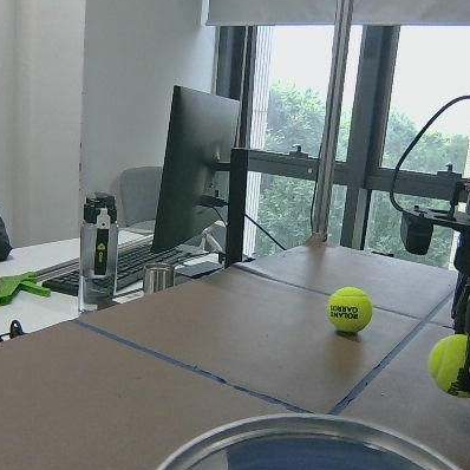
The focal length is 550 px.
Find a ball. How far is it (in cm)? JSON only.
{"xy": [351, 307], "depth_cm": 80.1}
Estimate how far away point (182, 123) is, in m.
1.035
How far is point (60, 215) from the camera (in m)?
2.376
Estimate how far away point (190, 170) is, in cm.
112.4
